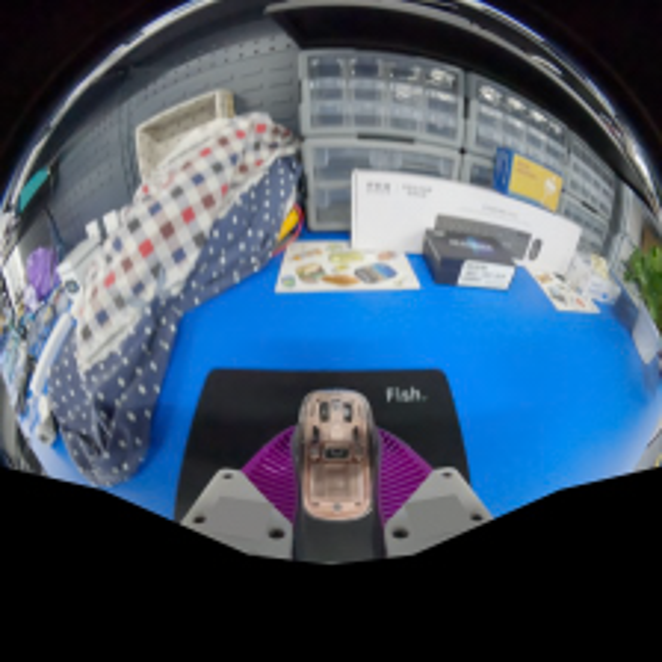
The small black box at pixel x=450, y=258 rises 0.055 m from the work surface.
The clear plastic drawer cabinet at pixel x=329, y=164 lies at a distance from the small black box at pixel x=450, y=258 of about 0.260 m.
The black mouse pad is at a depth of 0.233 m.
